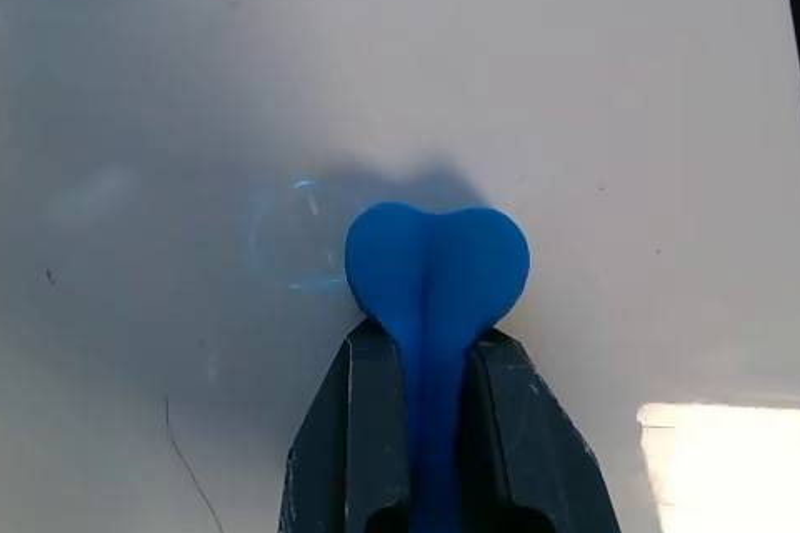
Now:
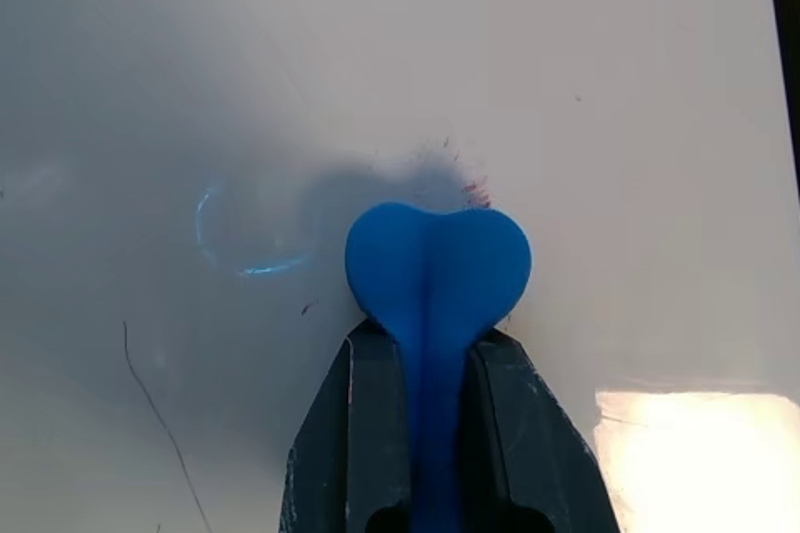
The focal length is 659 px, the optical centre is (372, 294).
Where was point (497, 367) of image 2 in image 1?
on the gripper
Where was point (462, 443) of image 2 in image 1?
on the gripper
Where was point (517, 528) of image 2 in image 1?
on the gripper
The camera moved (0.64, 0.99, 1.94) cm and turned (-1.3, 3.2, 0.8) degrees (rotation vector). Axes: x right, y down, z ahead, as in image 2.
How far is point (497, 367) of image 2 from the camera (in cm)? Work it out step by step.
Same point in image 1: it moves with the camera, so can't triangulate
Estimated depth: about 9.9 cm
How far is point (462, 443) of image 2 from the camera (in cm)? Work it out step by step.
Same point in image 1: it moves with the camera, so can't triangulate
Estimated depth: about 10.3 cm
